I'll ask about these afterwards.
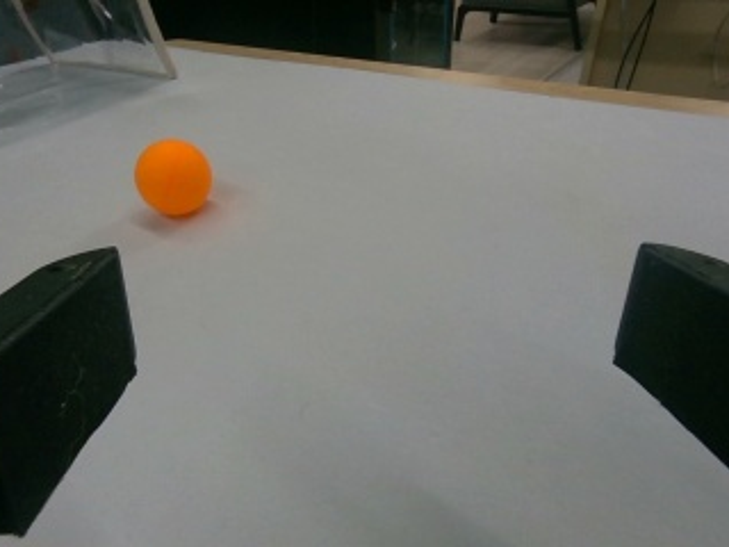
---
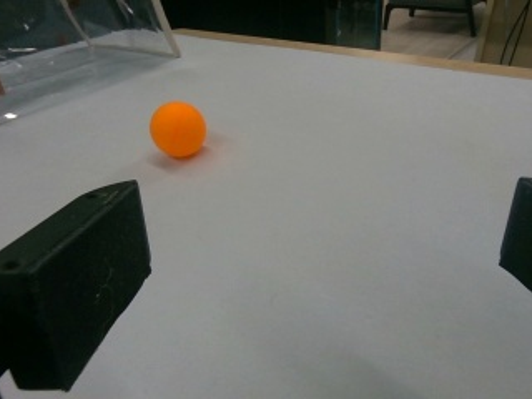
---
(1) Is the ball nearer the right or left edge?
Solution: Left.
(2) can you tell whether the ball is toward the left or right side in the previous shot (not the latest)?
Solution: Left.
